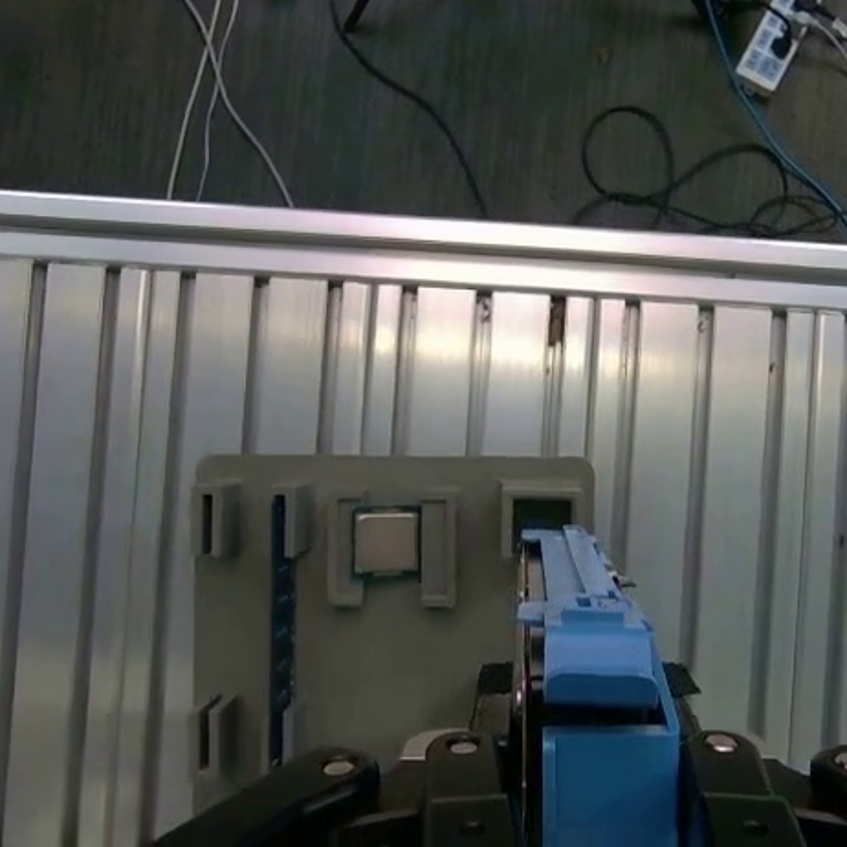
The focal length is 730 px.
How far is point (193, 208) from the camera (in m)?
0.389
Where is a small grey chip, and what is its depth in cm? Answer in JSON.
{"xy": [384, 539], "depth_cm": 36.8}
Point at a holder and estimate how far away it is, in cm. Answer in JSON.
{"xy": [389, 662], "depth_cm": 37.4}
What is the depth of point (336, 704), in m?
0.373
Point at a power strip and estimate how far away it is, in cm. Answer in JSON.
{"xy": [781, 13], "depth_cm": 121.5}
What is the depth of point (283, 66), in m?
1.250
